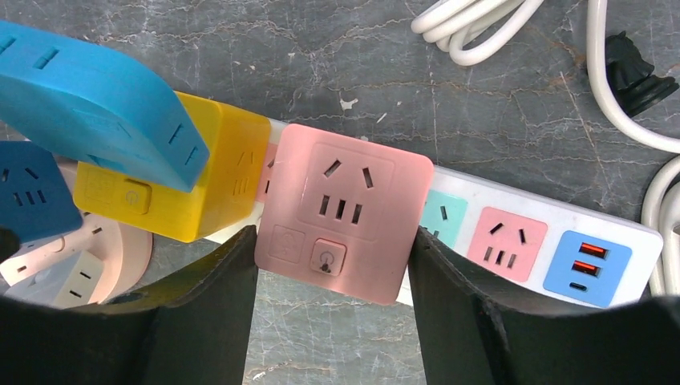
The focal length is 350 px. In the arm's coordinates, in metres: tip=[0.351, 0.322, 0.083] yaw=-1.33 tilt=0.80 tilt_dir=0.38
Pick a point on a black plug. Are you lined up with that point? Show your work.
Black plug: pixel (641, 88)
Spot straight below the gripper: (334, 232)
Gap right in the picture ≈ 0.148 m
Gap up in the picture ≈ 0.068 m
Picture right, in the arm's axes = (cos(yaw), sin(yaw)) = (cos(-1.33), sin(-1.33)) = (0.238, -0.971)
Picture up, in the arm's axes = (-sin(yaw), cos(yaw)) = (0.971, 0.238)
Move = gap right · picture right + gap up · picture up = 0.148 · (0.238, -0.971) + 0.068 · (0.971, 0.238) = (0.101, -0.128) m
Goal = tip + move = (0.351, 0.322) + (0.101, -0.128) = (0.452, 0.194) m
Length of the move = √(0.101² + (-0.128)²) = 0.163 m
Lined up (within 0.02 m)? 0.163 ≥ 0.02, so no
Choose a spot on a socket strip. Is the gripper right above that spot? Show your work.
Socket strip: pixel (539, 256)
Spot straight below the gripper: (334, 232)
Gap right in the picture ≈ 0.102 m
Gap up in the picture ≈ -0.018 m
Picture right, in the arm's axes = (cos(yaw), sin(yaw)) = (cos(-1.33), sin(-1.33)) = (0.238, -0.971)
Picture up, in the arm's axes = (-sin(yaw), cos(yaw)) = (0.971, 0.238)
Move = gap right · picture right + gap up · picture up = 0.102 · (0.238, -0.971) + (-0.018) · (0.971, 0.238) = (0.007, -0.103) m
Goal = tip + move = (0.351, 0.322) + (0.007, -0.103) = (0.358, 0.219) m
Length of the move = √(0.007² + (-0.103)²) = 0.103 m
Lined up (within 0.02 m)? 0.103 ≥ 0.02, so no
